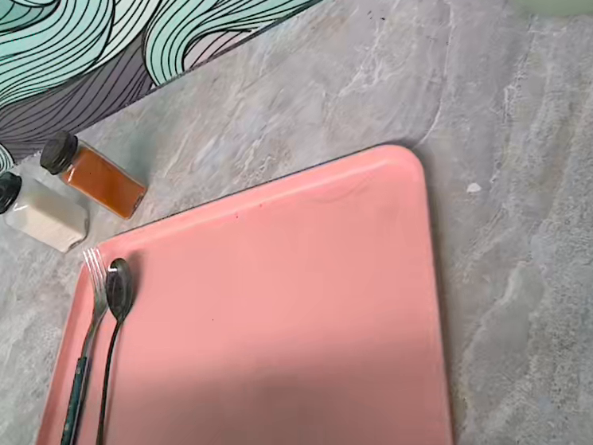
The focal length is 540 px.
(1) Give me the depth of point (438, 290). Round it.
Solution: 0.34 m.
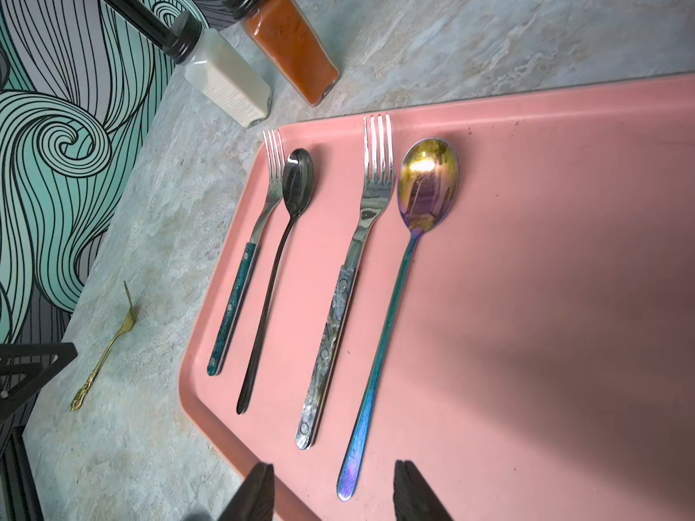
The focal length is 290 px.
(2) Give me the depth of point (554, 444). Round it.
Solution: 0.14 m.
